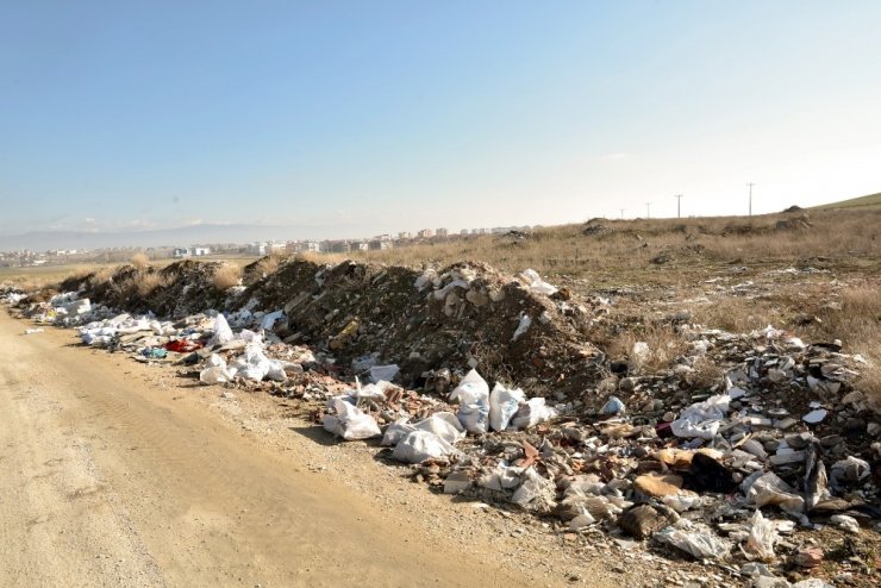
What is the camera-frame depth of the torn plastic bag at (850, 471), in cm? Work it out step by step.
Edges: (829, 471), (871, 471)
Physical size across the line of sight ≈ 31.0 cm
Size in pixels = 871 - 829 = 42 px
Focal length ≈ 530 px
Distance from the camera = focal length × physical size / size in pixels = 530 × 31.0 / 42 = 391.2 cm
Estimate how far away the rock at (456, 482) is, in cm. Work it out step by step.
Edges: (442, 483), (470, 483)
Physical size across the line of sight ≈ 22.9 cm
Size in pixels = 470 - 442 = 28 px
Distance from the camera = focal length × physical size / size in pixels = 530 × 22.9 / 28 = 433.5 cm
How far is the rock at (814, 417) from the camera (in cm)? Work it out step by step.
Edges: (804, 422), (827, 410)
Physical size across the line of sight ≈ 22.8 cm
Size in pixels = √((827 - 804)² + (422 - 410)²) = 26 px
Distance from the camera = focal length × physical size / size in pixels = 530 × 22.8 / 26 = 464.8 cm
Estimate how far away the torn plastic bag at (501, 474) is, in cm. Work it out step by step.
Edges: (478, 479), (522, 478)
Physical size across the line of sight ≈ 34.8 cm
Size in pixels = √((522 - 478)² + (479 - 478)²) = 44 px
Distance from the camera = focal length × physical size / size in pixels = 530 × 34.8 / 44 = 419.2 cm
